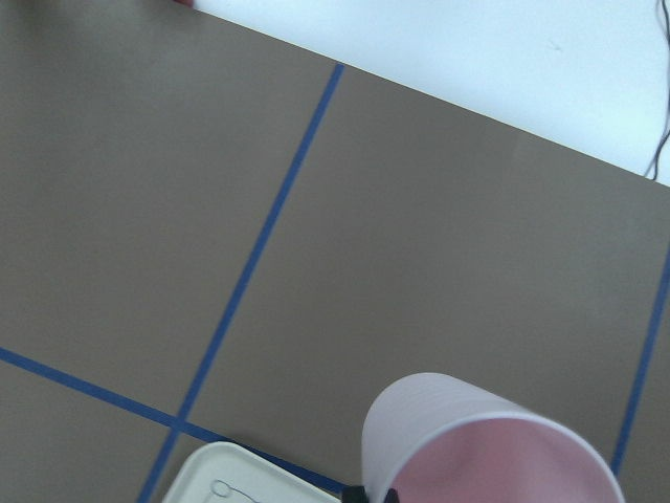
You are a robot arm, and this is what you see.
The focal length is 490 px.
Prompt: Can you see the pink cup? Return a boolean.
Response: true

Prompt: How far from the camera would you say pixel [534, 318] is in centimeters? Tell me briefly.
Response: 48.4 cm.

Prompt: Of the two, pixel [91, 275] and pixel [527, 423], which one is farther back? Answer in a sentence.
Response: My answer is pixel [91, 275].

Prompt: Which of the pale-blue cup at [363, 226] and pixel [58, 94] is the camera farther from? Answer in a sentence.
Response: The camera can't see the pale-blue cup from here.

